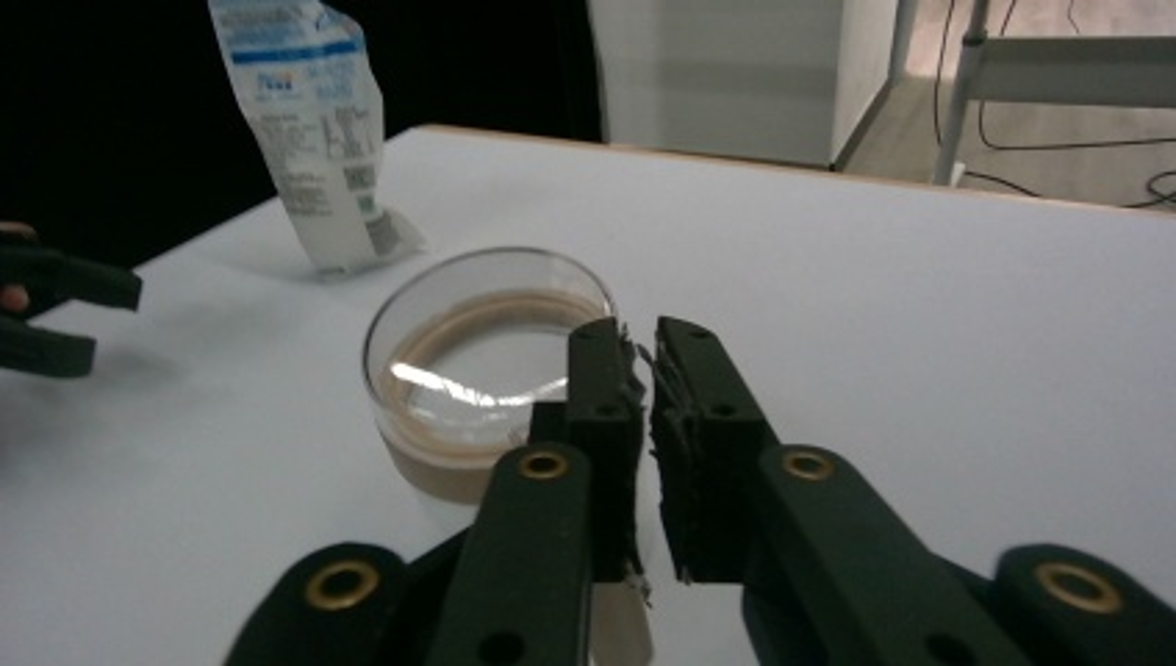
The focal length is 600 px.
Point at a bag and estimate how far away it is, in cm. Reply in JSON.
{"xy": [314, 142], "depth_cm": 37.6}
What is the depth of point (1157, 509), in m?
0.21
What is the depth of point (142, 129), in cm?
81.5
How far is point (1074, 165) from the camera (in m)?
1.66
